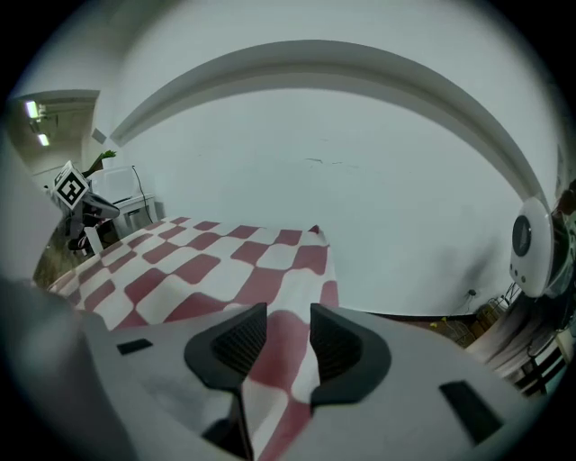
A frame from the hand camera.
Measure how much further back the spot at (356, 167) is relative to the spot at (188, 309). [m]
0.376 meters
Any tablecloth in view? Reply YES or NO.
YES
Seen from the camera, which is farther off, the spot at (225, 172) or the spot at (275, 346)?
The spot at (225, 172)
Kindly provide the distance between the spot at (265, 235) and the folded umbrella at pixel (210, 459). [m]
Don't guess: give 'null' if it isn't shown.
null
